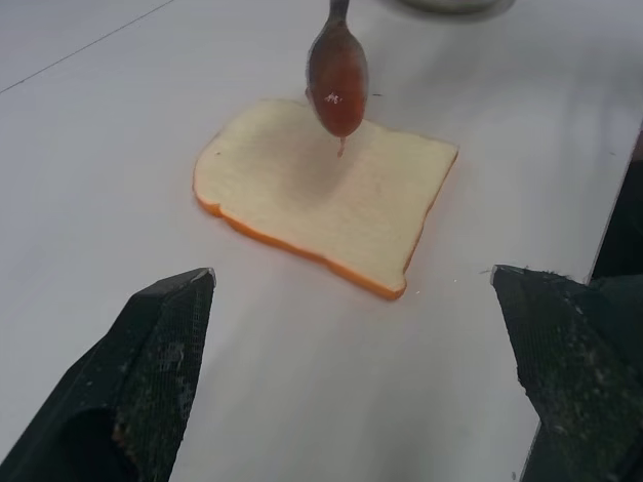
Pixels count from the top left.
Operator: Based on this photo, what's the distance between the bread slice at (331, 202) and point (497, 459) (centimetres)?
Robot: The segment joining the bread slice at (331, 202) and point (497, 459) has a length of 13.8 cm.
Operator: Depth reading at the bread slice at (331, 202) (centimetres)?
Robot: The bread slice at (331, 202) sits 21.8 cm from the camera.
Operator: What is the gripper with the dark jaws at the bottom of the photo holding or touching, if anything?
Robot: Nothing can be seen between its open jaws.
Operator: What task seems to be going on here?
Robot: A red sauce or jam is being spooned onto a slice of bread.
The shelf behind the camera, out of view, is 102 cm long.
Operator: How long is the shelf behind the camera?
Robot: 102 cm
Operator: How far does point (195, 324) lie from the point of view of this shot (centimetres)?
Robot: The distance between the lens and point (195, 324) is 8.7 cm.
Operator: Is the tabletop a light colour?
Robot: Yes, the tabletop is white or pale grey.
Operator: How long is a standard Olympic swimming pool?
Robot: 50 metres
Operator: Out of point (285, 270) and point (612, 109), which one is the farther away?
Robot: Of the two, point (285, 270) and point (612, 109), the farther is point (612, 109).
